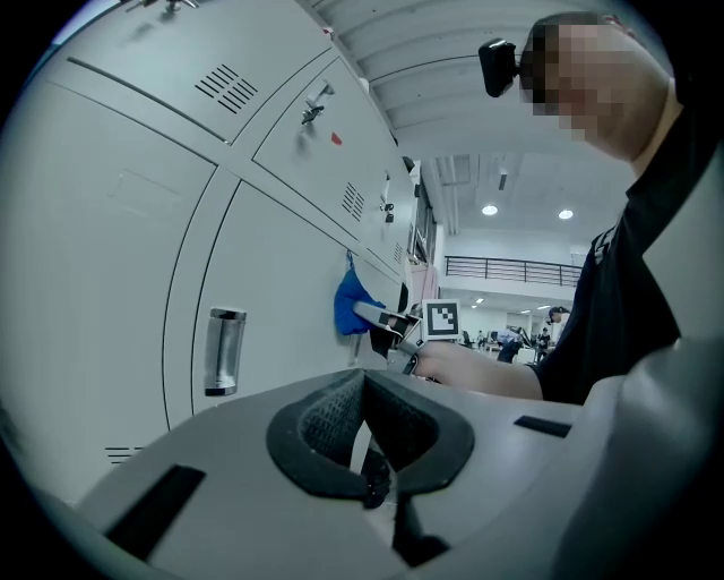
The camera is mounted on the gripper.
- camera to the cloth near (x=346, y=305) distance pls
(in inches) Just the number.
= 12.7
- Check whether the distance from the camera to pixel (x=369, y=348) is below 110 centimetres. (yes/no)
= yes
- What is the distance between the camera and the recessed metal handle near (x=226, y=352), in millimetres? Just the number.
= 162
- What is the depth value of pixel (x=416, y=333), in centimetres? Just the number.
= 25.9
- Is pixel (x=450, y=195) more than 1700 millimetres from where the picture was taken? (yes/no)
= yes
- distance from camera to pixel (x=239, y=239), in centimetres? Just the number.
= 16.7
